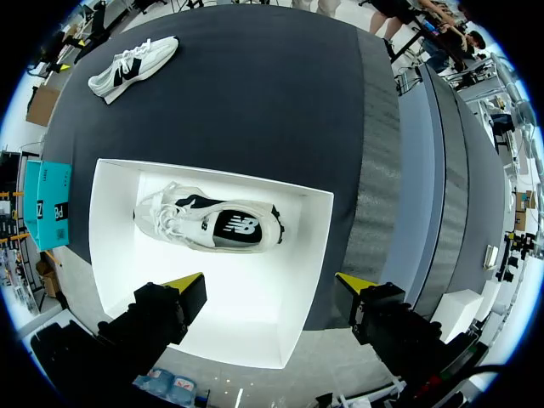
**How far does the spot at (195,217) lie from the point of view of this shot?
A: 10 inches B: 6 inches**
A: 10 inches

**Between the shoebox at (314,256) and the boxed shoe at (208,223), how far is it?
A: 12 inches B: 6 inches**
B: 6 inches

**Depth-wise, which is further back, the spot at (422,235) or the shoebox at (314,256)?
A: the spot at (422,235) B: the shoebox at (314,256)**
A: the spot at (422,235)

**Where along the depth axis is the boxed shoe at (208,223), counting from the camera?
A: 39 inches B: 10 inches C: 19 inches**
B: 10 inches

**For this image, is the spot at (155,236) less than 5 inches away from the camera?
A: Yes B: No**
B: No

